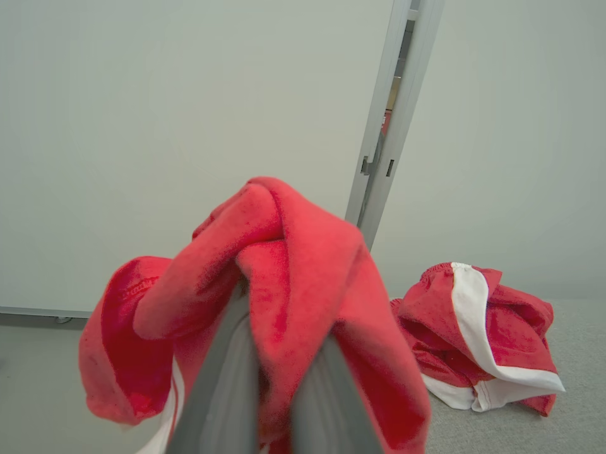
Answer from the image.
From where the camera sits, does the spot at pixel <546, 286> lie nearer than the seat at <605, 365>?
no
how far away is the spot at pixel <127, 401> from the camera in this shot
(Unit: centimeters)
12.4
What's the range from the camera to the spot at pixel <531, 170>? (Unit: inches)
27.4
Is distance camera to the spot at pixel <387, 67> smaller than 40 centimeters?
no
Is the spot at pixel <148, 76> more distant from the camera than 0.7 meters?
no
